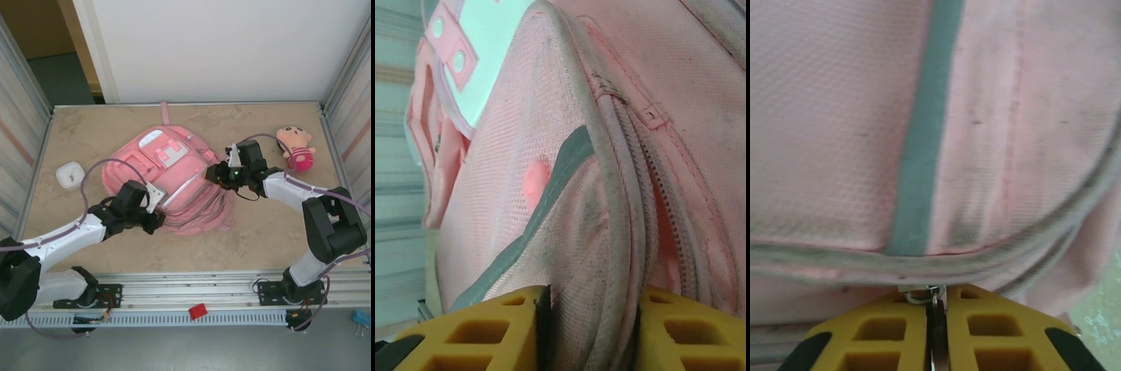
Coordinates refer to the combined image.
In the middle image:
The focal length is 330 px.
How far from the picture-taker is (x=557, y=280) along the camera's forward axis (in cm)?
8.6

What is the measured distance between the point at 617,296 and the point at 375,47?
2.380 ft

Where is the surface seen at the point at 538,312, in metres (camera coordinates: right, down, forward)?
(-0.005, 0.030, 0.078)

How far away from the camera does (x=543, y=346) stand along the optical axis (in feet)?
0.281

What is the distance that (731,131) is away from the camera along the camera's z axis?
0.286ft

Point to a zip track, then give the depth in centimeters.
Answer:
(662,190), 7.9 centimeters

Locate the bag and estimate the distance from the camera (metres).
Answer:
(591, 258), 0.076 metres

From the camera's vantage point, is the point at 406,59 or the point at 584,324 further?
the point at 406,59

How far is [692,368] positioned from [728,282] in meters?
0.036

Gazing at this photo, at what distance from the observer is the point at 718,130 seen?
0.089 m

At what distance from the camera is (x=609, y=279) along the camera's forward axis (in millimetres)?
70

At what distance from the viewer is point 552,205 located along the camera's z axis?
92 millimetres

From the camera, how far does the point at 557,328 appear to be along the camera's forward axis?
0.268ft

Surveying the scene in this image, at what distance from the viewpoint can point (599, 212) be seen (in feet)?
0.246

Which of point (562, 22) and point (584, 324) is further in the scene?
point (562, 22)

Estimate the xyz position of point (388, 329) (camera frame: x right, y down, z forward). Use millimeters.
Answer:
(-361, 303, 715)

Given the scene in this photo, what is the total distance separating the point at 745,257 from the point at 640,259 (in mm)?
36

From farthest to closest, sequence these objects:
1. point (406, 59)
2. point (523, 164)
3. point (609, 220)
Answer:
1. point (406, 59)
2. point (523, 164)
3. point (609, 220)

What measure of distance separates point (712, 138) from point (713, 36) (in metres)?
0.029
